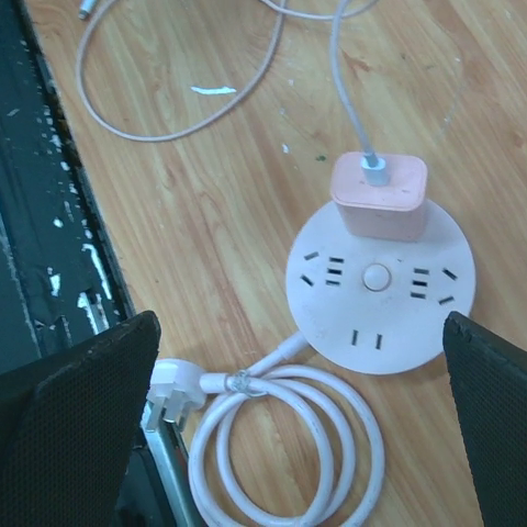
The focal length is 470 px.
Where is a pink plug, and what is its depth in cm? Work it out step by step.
Pixel: (382, 205)
Opposite edges: (332, 193), (425, 199)
Apparent span = sqrt((425 - 332)**2 + (199 - 193)**2) = 93 px
Actual span ~ 4.2 cm
Depth = focal length * actual span / apparent span = 470 * 4.2 / 93 = 21.2 cm
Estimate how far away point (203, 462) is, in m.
0.27
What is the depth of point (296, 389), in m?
0.27
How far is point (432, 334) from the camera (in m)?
0.24
